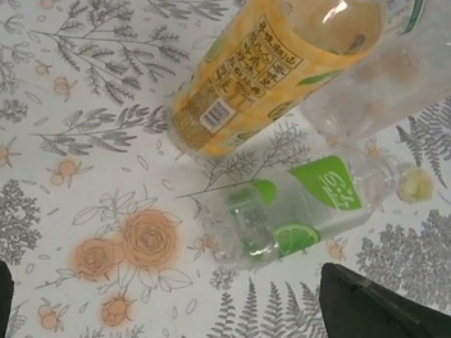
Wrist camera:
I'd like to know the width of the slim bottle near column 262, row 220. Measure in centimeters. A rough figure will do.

5 cm wide.

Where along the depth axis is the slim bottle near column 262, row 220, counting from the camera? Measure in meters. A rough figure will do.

I'd say 0.33 m.

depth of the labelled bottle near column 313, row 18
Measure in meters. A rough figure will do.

Maybe 0.22 m.

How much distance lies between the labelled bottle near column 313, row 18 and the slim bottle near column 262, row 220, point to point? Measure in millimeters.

They're about 144 mm apart.

